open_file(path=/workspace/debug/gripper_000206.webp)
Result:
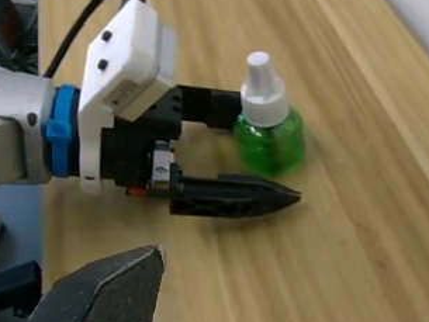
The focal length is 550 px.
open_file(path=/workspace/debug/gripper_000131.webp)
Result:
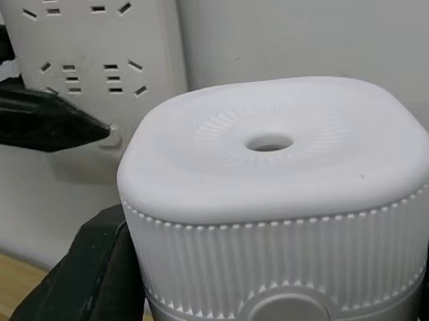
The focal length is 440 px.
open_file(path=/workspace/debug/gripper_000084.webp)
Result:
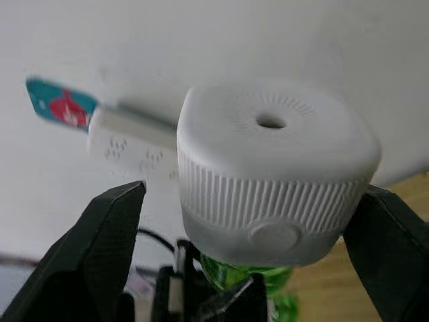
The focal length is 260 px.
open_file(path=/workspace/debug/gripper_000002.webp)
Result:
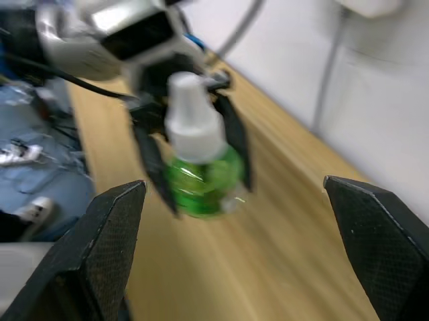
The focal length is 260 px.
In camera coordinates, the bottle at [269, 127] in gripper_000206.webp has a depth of 13.4 inches.
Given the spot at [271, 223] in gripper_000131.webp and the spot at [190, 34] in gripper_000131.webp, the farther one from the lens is the spot at [190, 34] in gripper_000131.webp.
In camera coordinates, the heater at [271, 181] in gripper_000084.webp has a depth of 2.6 inches.
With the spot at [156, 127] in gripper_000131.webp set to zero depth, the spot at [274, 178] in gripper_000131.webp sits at -1.1 inches.
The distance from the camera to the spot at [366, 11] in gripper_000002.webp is 9.1 inches.
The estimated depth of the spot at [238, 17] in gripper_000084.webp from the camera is 8.1 inches.
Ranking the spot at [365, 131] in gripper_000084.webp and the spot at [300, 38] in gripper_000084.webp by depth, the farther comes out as the spot at [300, 38] in gripper_000084.webp.
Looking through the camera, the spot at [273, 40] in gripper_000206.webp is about 17.0 inches away.
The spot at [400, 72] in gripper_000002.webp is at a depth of 9.5 inches.
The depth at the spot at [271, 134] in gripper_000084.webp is 2.9 inches.
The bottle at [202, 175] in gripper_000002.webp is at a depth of 5.7 inches.
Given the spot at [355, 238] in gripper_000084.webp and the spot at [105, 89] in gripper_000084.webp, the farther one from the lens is the spot at [105, 89] in gripper_000084.webp.
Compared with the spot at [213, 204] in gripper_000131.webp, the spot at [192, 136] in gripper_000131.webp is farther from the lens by 0.9 inches.
